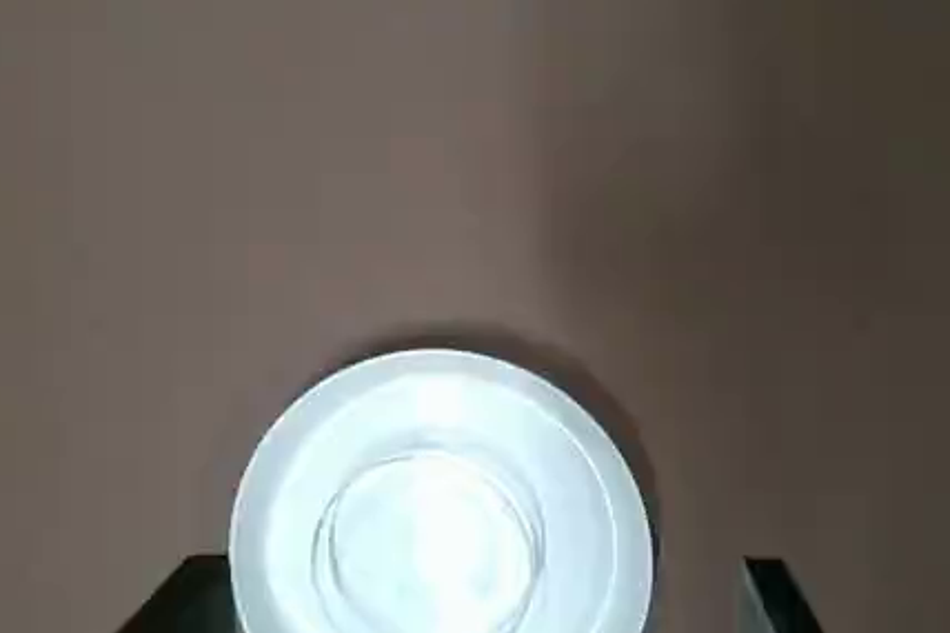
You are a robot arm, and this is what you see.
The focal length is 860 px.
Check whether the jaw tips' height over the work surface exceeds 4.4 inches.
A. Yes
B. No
A
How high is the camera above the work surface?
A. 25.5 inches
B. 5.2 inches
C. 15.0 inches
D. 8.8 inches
C
